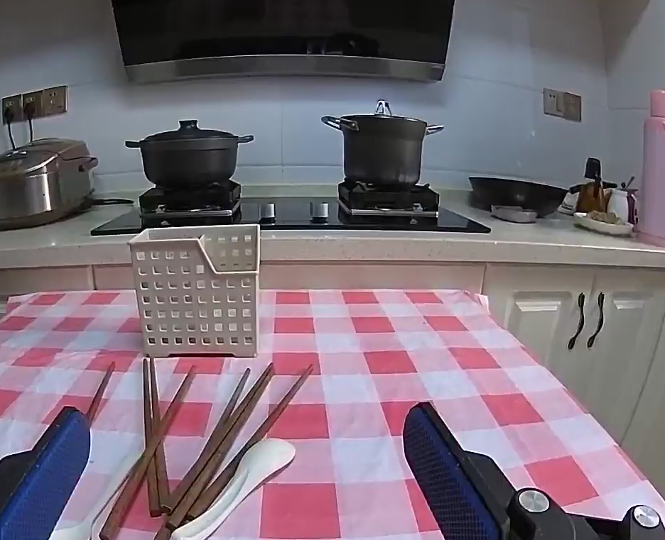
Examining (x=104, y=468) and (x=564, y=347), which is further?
(x=564, y=347)

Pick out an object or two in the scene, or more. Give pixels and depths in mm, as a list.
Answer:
- white perforated utensil basket (197, 291): 479 mm
- red-and-white checked tablecloth (388, 396): 442 mm

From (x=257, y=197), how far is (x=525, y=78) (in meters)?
0.991

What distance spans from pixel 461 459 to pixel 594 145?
168.1 centimetres

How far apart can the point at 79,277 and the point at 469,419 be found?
690mm

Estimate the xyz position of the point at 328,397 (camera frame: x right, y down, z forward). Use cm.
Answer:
(-0.2, 13.0, 43.6)

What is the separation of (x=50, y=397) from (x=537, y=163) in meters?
1.504

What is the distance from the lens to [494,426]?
389mm

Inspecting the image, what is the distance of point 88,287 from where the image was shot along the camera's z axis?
2.369ft

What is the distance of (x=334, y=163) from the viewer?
1299mm

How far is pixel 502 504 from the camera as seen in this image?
7.4 cm

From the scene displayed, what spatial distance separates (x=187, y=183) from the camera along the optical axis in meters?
0.917

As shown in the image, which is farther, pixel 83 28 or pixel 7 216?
pixel 83 28

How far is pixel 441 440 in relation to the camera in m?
0.097

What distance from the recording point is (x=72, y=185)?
3.156 feet

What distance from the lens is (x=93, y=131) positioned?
1.168m

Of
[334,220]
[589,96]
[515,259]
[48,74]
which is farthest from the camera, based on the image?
[589,96]

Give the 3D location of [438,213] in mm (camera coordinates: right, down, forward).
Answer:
(248, -130, 1000)
